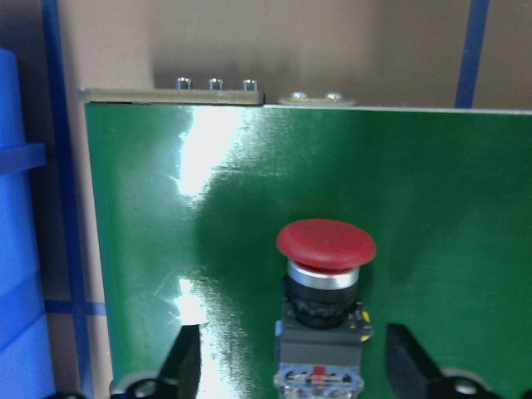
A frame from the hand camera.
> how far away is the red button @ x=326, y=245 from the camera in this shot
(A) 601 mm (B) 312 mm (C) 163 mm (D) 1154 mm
C
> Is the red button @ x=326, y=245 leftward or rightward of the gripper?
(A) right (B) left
A
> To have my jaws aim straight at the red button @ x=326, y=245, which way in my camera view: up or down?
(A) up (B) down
A
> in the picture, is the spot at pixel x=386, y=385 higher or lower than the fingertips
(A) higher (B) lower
B
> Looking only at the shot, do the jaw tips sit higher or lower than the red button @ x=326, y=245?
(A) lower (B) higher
A
